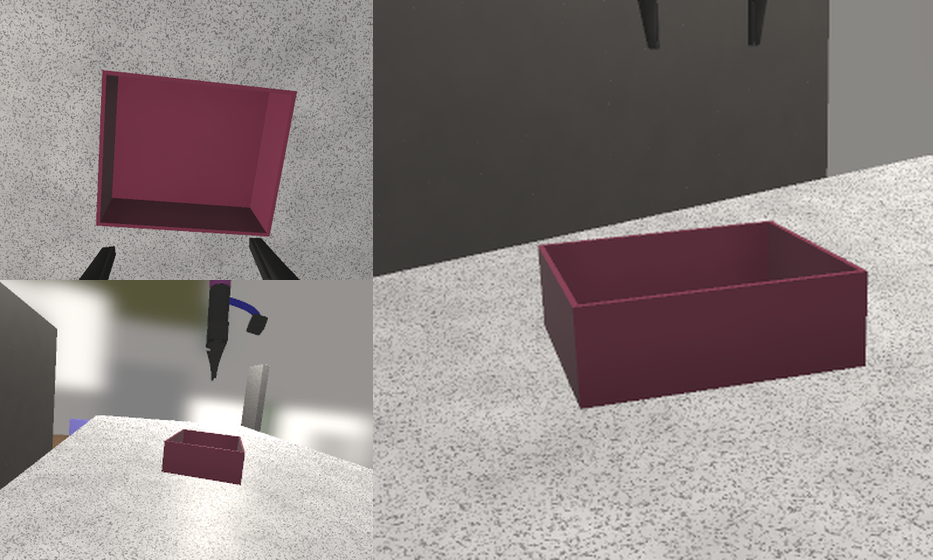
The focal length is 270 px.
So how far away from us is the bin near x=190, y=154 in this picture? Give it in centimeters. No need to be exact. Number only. 30
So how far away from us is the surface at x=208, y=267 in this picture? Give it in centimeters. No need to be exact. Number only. 33
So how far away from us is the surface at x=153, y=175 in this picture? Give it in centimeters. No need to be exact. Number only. 30
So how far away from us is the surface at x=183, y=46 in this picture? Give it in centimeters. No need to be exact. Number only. 28
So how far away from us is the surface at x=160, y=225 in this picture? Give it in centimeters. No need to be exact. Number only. 25
